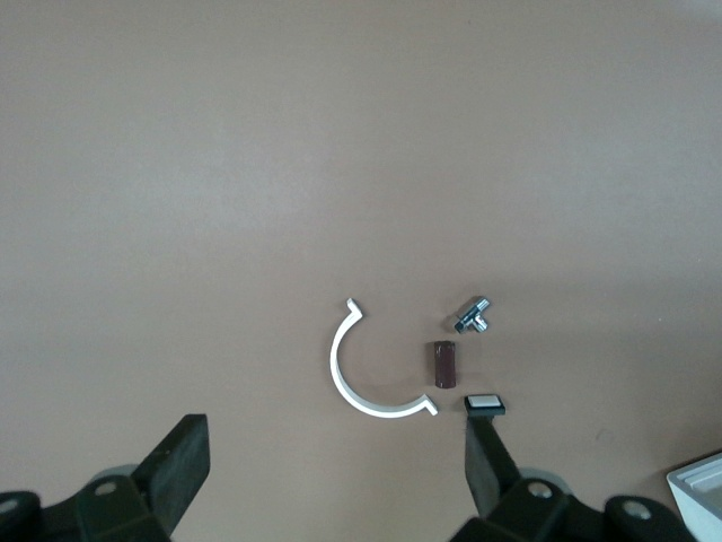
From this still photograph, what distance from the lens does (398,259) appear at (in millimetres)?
609

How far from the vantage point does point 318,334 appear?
622 millimetres

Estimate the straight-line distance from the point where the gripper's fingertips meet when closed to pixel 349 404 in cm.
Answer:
48.3

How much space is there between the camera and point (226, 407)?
24.99 inches

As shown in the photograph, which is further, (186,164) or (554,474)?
(554,474)

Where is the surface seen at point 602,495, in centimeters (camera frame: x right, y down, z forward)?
(35.2, 32.4, 64.0)

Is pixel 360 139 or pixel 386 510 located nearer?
pixel 360 139

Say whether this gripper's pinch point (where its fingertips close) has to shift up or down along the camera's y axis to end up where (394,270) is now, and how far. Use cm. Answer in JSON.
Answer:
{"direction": "up", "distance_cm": 7.0}

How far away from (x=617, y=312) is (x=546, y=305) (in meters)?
0.10

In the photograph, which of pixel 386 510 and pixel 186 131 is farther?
pixel 386 510

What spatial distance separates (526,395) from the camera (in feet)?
2.06

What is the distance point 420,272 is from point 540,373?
226 millimetres

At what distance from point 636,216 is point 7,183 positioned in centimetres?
87.5

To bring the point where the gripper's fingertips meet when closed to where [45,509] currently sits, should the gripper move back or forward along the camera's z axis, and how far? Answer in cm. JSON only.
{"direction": "back", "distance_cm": 5.9}

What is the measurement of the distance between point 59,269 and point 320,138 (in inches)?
16.38

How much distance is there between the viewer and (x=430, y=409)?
24.21 inches

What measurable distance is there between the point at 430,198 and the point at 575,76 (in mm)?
251

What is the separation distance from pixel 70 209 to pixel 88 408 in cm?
28.9

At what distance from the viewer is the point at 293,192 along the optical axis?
60.1 centimetres

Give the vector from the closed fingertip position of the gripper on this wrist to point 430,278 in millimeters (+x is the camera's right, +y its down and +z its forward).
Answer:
(102, -59, 447)

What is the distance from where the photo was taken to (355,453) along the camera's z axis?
63.9cm

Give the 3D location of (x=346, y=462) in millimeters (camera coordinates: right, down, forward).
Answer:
(-26, 274, 641)

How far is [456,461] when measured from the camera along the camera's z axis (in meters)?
0.64

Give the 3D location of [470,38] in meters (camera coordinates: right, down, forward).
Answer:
(0.141, -0.315, 0.577)

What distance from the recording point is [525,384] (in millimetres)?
625
